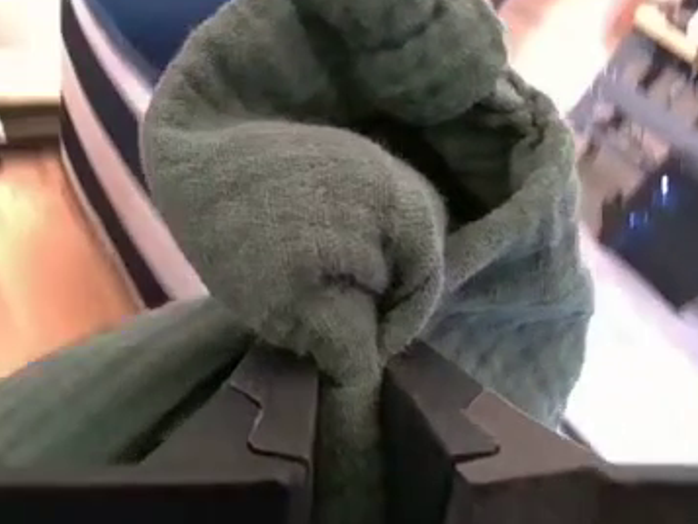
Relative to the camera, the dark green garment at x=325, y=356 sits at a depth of 3.3 inches.
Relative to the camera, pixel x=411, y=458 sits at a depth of 3.0 inches.
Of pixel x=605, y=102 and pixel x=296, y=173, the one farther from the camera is pixel x=605, y=102.
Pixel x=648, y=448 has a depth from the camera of 78.9 inches.
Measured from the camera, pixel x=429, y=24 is 4.4 inches away.
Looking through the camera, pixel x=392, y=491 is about 3.4 inches away.
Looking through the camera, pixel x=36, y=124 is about 25.9 inches away.
